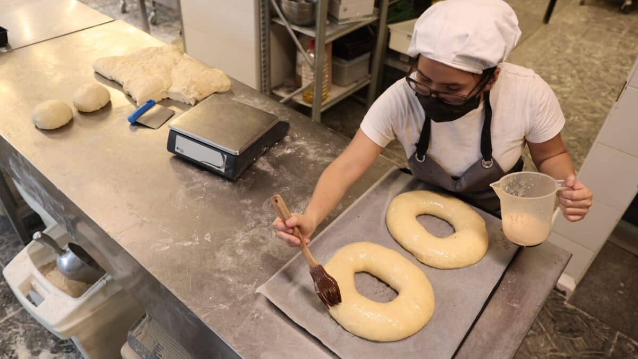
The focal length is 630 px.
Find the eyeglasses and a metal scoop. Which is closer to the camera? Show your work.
Eyeglasses: pixel (430, 92), depth: about 128.1 cm
Metal scoop: pixel (73, 260), depth: about 174.6 cm
Compare the depths: 128.1 < 174.6
Closer to the camera: eyeglasses
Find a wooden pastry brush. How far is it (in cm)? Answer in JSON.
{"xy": [316, 268], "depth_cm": 123.8}
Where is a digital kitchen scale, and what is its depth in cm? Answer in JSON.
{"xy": [224, 135], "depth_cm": 157.6}
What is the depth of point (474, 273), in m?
1.313
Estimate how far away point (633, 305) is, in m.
2.235
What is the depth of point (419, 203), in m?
1.449
